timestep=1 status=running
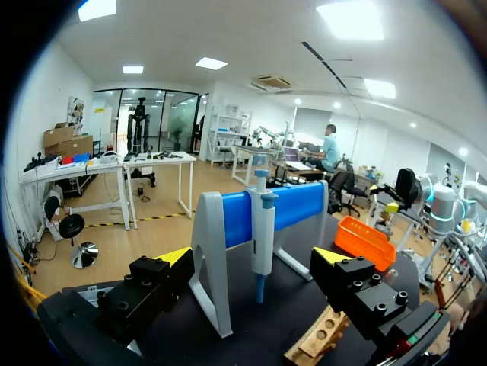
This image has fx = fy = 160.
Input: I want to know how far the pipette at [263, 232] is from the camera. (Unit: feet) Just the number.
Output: 0.6
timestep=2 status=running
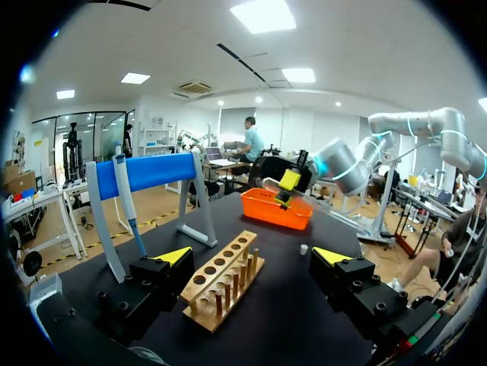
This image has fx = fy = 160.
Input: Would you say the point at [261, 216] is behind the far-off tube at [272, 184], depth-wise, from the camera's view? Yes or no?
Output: yes
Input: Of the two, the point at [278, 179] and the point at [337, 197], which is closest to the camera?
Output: point at [278, 179]
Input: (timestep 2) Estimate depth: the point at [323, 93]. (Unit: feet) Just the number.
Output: 9.9
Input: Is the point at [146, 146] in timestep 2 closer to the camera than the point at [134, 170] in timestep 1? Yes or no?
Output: no
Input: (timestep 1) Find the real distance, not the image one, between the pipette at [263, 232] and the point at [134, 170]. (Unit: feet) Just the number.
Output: 10.1
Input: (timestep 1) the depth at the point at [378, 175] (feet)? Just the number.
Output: 10.1
